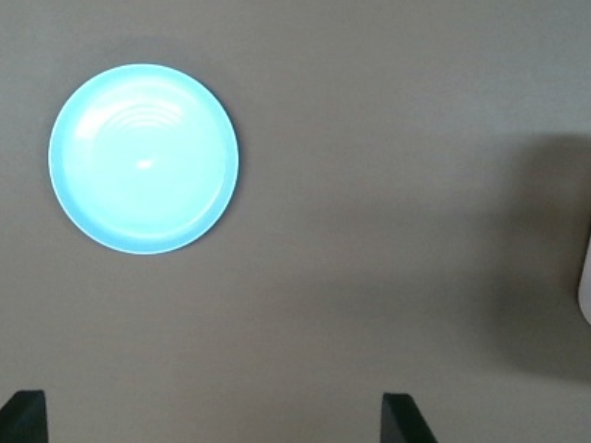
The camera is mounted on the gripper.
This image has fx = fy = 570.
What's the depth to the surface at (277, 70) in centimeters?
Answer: 56.3
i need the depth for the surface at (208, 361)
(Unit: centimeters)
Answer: 59.4
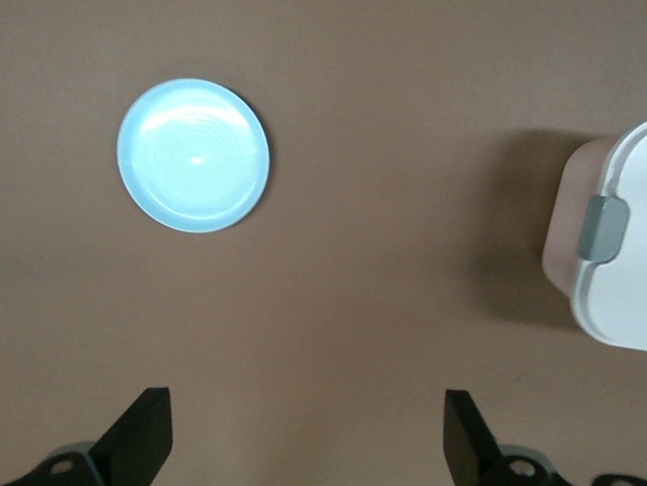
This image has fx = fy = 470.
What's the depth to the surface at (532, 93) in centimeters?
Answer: 56.5
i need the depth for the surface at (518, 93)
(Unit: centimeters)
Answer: 56.5
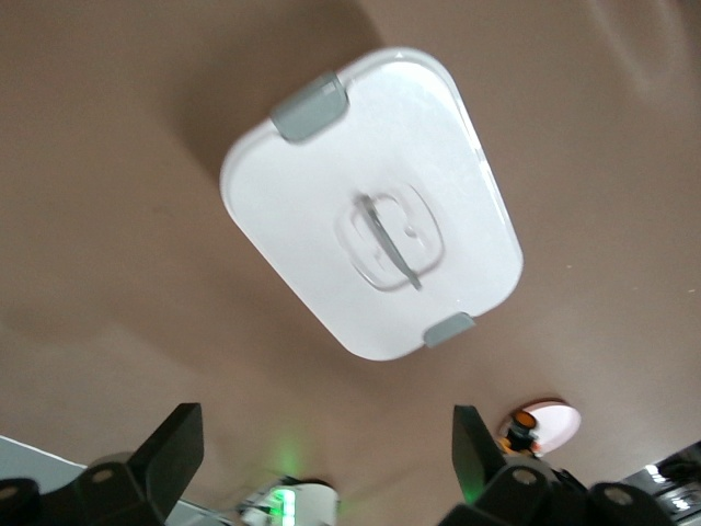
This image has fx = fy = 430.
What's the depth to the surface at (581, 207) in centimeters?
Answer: 64.9
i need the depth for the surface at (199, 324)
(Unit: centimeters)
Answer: 65.3
